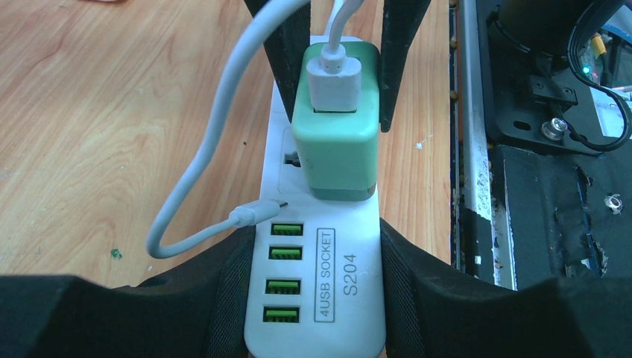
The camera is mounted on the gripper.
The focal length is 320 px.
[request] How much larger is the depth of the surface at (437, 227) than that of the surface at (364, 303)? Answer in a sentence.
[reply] Measured from the camera, the surface at (437, 227) sits behind the surface at (364, 303) by 5 cm.
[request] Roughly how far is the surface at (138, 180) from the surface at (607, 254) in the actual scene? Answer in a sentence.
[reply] distance from the surface at (138, 180) to the surface at (607, 254) is roughly 24 cm
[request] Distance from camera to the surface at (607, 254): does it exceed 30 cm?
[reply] No.
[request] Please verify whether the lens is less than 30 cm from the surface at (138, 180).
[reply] Yes.
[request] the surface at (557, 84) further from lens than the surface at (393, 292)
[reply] Yes.
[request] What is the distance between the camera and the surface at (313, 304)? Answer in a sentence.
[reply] The image puts the surface at (313, 304) at a depth of 11 cm.
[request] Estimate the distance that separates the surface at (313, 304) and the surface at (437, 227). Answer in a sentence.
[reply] The 3D distance between the surface at (313, 304) and the surface at (437, 227) comes to 8 cm.
